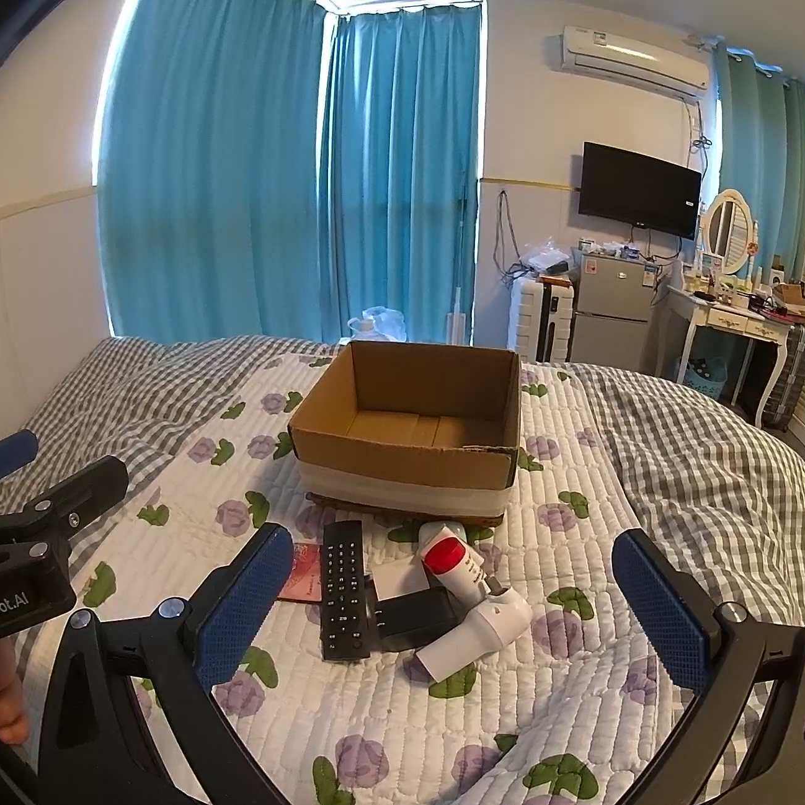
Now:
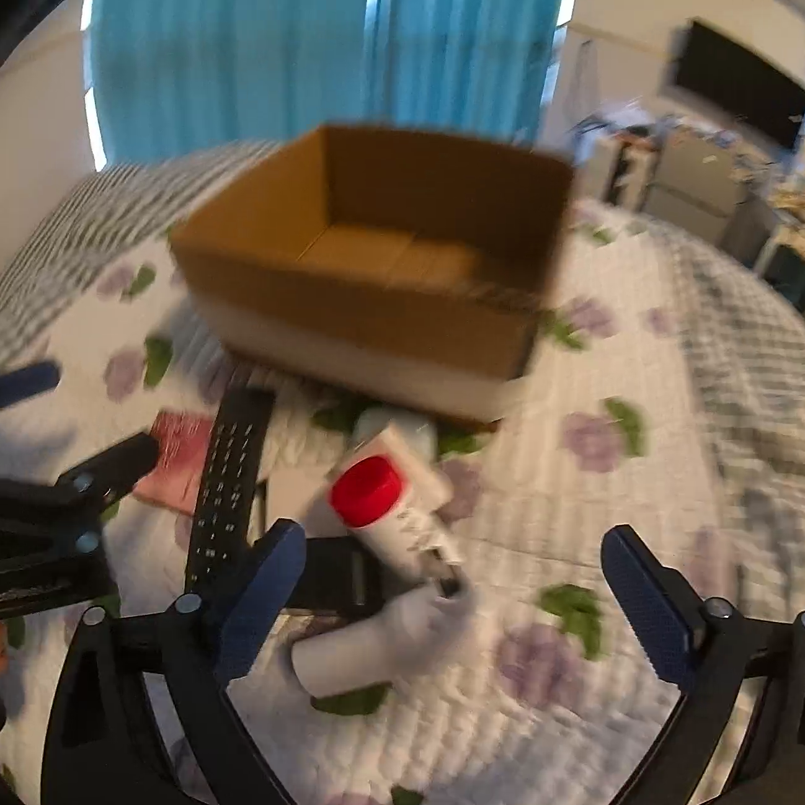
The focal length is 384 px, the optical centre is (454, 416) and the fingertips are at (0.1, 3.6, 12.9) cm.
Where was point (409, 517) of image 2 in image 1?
[470, 563]
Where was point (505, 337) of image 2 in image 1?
[499, 466]
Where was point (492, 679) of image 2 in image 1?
[536, 649]
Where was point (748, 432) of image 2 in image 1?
[658, 485]
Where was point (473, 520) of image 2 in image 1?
[500, 571]
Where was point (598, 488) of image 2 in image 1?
[568, 537]
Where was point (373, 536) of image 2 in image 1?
[452, 579]
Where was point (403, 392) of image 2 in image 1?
[446, 508]
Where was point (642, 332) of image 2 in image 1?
[578, 447]
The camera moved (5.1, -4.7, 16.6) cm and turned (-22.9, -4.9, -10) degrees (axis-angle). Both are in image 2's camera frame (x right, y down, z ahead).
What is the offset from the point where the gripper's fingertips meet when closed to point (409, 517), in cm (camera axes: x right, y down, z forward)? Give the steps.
Same point in image 1: (470, 563)
Lens distortion: too large to triangulate
Depth ≈ 16.7 cm
Right of the camera = (x - centre x) * depth / focal length = (409 - 454) * 16.7 / 384 = -2.0 cm
Down from the camera = (y - centre y) * depth / focal length = (517 - 416) * 16.7 / 384 = 4.4 cm
From the fingertips = (right, down, depth) - fingertips = (-2.0, 4.4, 16.7) - (0.1, 3.6, 12.9) = (-2.1, 0.8, 3.8) cm
If I closed now, would that point be between the fingertips? no
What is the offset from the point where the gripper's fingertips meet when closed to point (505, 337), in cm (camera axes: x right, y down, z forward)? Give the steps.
Same point in image 1: (499, 466)
Lens distortion: small
With the camera's turn undone = (499, 466) rotated by (22.9, 4.9, 10) degrees = (539, 321)
Disparity in x = 539 - 505 = 34 px
Pixels from centre = 539 - 454 = 85 px
Depth = (focal length * move right - pixels from centre * move ahead) / disparity = (384 * 5.1 - 85 * 16.6) / 34 = (1958.4 - 1411) / 34 = 547.4 / 34 = 16.1 cm
Right of the camera = (x - centre x) * depth / focal length = (505 - 454) * 16.1 / 384 = 2.1 cm
Down from the camera = (y - centre y) * depth / focal length = (337 - 416) * 16.1 / 384 = -3.3 cm
From the fingertips = (right, down, depth) - fingertips = (2.1, -3.3, 16.1) - (0.1, 3.6, 12.9) = (2.0, -6.9, 3.2) cm
If I closed now, would that point be between the fingertips? no
